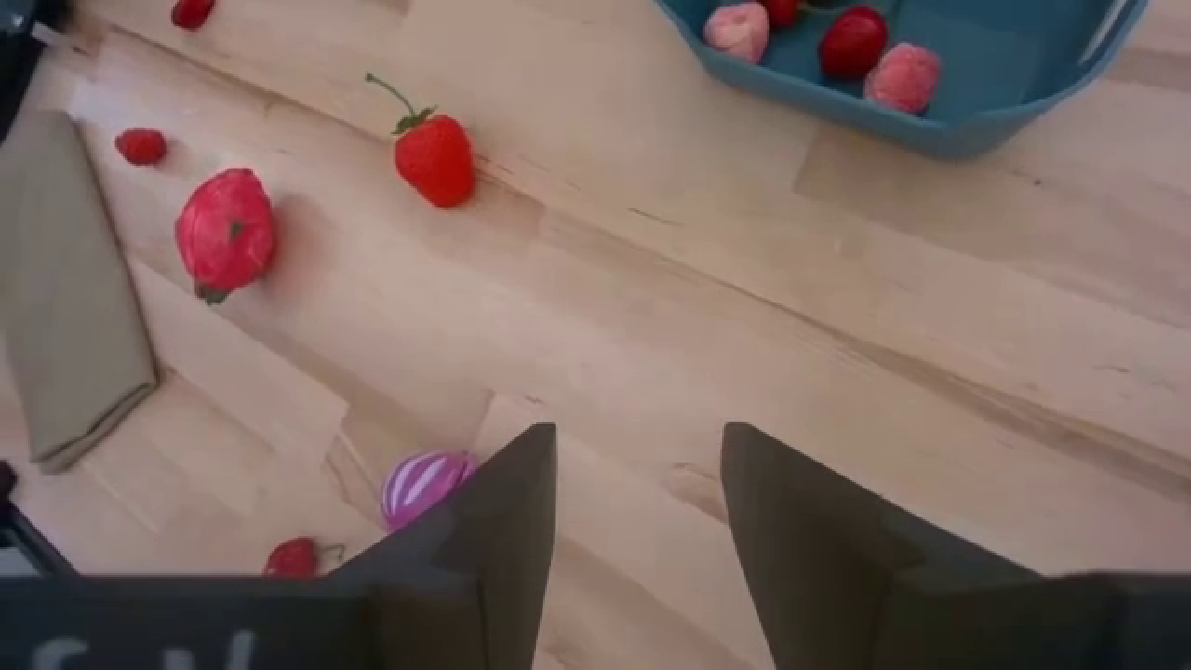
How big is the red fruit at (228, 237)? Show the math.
True size ≈ 5.9 cm
Endpoints: (207, 182), (247, 284)
Size in pixels = sqrt((247 - 207)^2 + (284 - 182)^2) = 110 px
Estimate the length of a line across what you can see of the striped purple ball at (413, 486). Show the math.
True size ≈ 4.0 cm
Endpoints: (382, 510), (460, 452)
Size in pixels = sqrt((460 - 382)^2 + (510 - 452)^2) = 97 px
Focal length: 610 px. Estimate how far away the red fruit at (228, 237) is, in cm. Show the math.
Depth = focal length * true size / size in pixels = 610 * 5.9 / 110 = 32.7 cm
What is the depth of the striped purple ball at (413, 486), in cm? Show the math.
Depth = focal length * true size / size in pixels = 610 * 4.0 / 97 = 25.2 cm
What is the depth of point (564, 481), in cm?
27.7
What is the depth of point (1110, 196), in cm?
21.6
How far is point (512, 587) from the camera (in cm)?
6.9
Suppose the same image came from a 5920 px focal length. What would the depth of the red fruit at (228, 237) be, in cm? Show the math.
Depth = focal length * true size / size in pixels = 5920 * 5.9 / 110 = 317.5 cm
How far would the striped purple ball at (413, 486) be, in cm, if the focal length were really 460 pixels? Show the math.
Depth = focal length * true size / size in pixels = 460 * 4.0 / 97 = 19.0 cm
